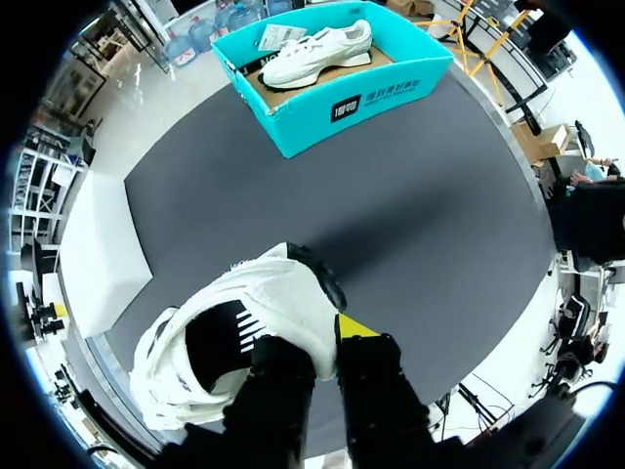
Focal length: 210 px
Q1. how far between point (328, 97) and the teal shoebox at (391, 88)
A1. approximately 141 mm

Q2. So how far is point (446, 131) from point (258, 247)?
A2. approximately 493 mm

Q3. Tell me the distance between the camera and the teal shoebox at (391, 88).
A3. approximately 282 mm

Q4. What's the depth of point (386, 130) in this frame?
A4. approximately 372 mm

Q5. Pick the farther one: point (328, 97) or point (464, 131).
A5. point (464, 131)

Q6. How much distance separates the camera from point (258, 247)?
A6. approximately 357 mm

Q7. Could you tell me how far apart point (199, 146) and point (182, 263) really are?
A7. approximately 258 mm

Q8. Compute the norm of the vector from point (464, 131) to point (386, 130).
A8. approximately 231 mm

